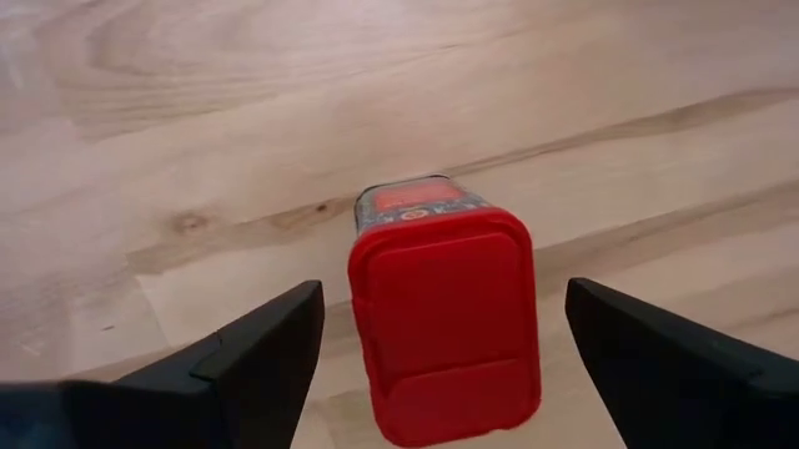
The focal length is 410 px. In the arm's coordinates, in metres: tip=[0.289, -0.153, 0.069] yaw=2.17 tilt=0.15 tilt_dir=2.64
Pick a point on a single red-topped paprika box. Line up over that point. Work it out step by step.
Single red-topped paprika box: pixel (440, 317)
Going straight down, the gripper lands at: (439, 298)
Gap right in the picture ≈ -0.002 m
Gap up in the picture ≈ -0.002 m
Picture right, in the arm's axes = (cos(yaw), sin(yaw)) = (cos(2.17), sin(2.17)) = (-0.564, 0.826)
Picture up, in the arm's axes = (-sin(yaw), cos(yaw)) = (-0.826, -0.564)
Move = gap right × picture right + gap up × picture up = -0.002 × (-0.564, 0.826) + (-0.002) × (-0.826, -0.564) = (0.003, -0.001) m
Target = tip + move = (0.289, -0.153) + (0.003, -0.001) = (0.292, -0.154) m
Length of the move = √(0.003² + (-0.001)²) = 0.003 m
Already lined up (within 0.02 m)? 0.003 < 0.02, so yes
